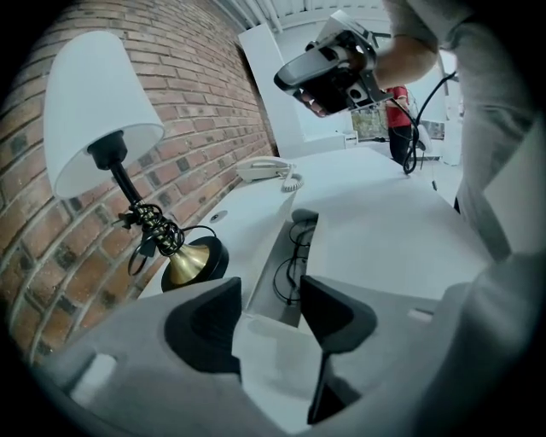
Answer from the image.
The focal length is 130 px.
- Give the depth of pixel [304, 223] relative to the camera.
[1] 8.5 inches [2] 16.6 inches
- 1
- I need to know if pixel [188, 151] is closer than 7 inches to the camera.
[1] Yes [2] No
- 2
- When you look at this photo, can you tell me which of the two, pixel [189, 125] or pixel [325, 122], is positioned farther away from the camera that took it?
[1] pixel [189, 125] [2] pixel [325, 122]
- 2
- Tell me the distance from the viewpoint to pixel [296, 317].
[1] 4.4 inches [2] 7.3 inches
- 1
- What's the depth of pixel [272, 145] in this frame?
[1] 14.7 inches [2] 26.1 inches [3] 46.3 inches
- 3
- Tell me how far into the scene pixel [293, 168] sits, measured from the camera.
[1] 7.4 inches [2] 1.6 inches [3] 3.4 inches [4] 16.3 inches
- 4
